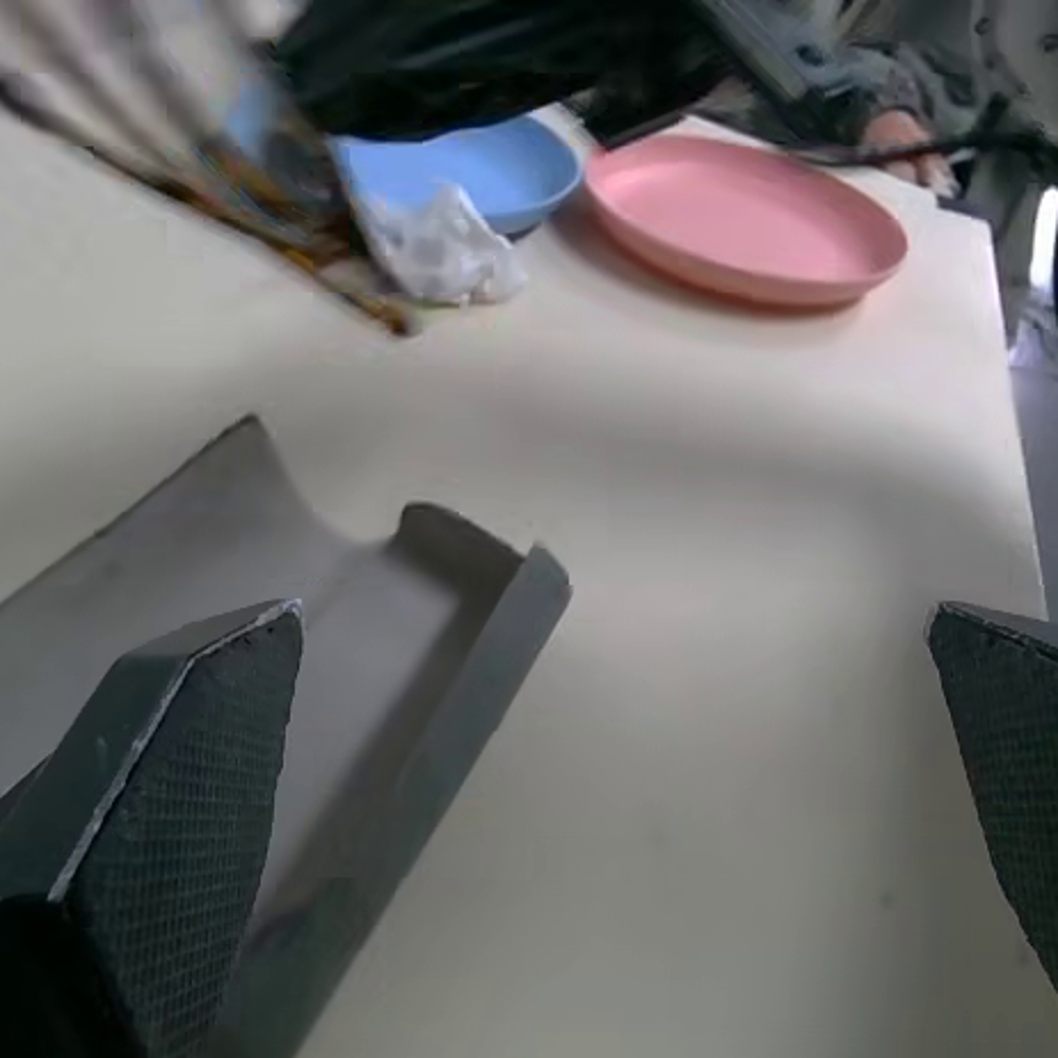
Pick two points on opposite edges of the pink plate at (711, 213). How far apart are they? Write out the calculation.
Physical size ≈ 19.0 cm
Opposite edges: (589, 183), (901, 261)
Size in the image = √((901 - 589)² + (261 - 183)²) = 322 px
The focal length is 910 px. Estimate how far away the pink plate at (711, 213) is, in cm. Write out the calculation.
Distance = focal length · physical size / size in the image = 910 · 19.0 / 322 = 53.7 cm
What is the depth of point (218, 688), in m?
0.078
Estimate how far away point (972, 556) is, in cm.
34.8
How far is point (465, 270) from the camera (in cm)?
41.6
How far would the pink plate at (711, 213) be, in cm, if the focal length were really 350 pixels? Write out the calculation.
Distance = focal length · physical size / size in the image = 350 · 19.0 / 322 = 20.7 cm
